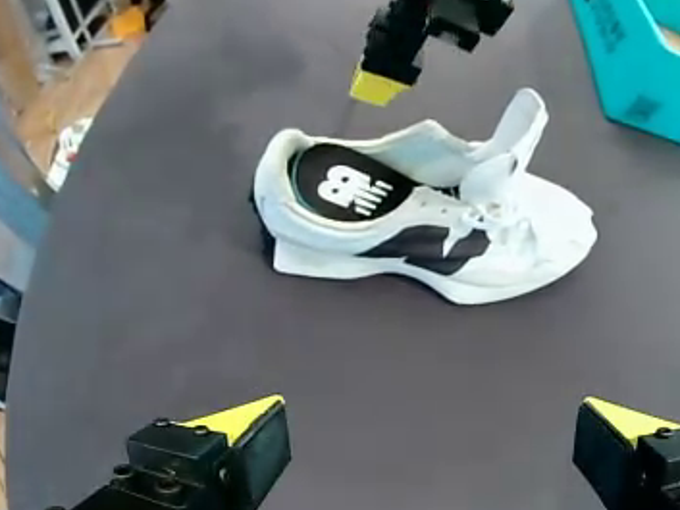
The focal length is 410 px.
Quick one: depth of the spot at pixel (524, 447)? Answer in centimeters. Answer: 28.5 centimeters
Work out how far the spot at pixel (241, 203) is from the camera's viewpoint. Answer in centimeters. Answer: 37.4 centimeters
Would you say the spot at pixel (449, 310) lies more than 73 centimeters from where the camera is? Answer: no
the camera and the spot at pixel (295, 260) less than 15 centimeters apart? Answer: no
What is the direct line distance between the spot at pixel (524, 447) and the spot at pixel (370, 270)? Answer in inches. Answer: 7.9 inches
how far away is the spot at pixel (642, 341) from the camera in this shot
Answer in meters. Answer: 0.312 meters
